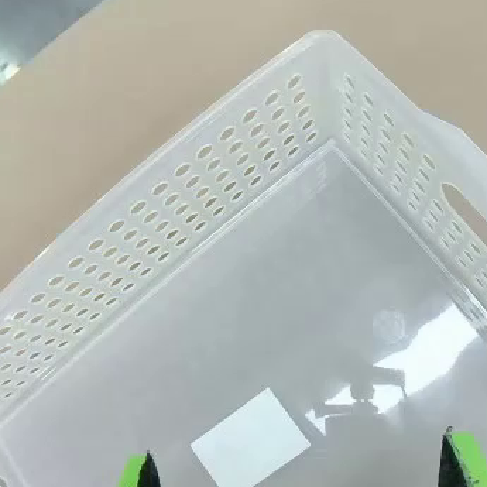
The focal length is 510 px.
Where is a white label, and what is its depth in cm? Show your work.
Pixel: (247, 442)
Edges: (229, 417), (271, 475)
Size in pixels = √((271 − 229)² + (475 − 417)²) = 72 px
True size ≈ 3.5 cm
Distance from the camera = focal length × true size ÷ size in pixels = 510 × 3.5 ÷ 72 = 24.8 cm
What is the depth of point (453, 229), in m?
0.210
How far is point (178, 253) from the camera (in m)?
0.249
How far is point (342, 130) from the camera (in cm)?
23.7
